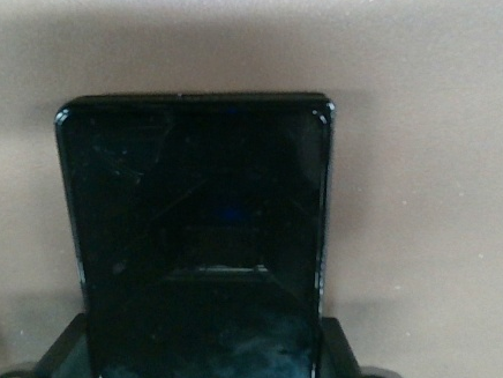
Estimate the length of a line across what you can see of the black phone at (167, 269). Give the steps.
Actual size: about 7.0 cm
Edges: (79, 271), (321, 268)
Apparent size = sqrt((321 - 79)^2 + (271 - 268)^2) = 242 px
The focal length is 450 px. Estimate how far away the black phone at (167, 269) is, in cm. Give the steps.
Depth = focal length * actual size / apparent size = 450 * 7.0 / 242 = 13.0 cm
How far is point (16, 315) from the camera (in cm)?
14.5
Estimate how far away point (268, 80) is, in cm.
12.1
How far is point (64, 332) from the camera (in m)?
0.138
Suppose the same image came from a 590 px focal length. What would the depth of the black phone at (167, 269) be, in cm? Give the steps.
Depth = focal length * actual size / apparent size = 590 * 7.0 / 242 = 17.1 cm
